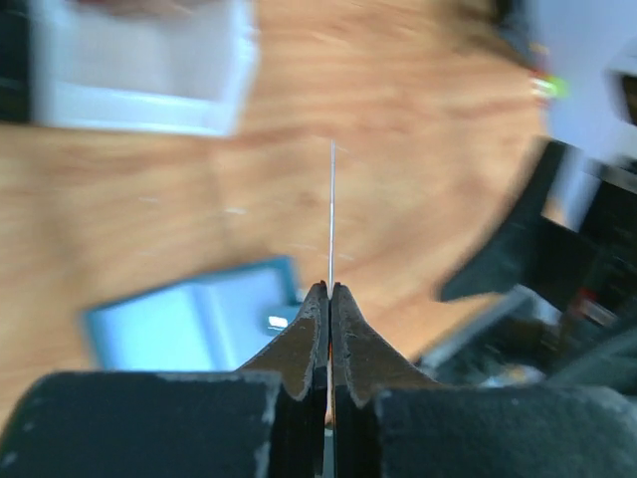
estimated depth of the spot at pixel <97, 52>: 0.304 m.
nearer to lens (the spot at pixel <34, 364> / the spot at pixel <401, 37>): The spot at pixel <34, 364>.
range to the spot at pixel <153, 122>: 0.295 m.
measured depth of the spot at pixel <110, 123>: 0.281 m.
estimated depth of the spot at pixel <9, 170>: 0.274 m.
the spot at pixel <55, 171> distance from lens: 0.288 m.
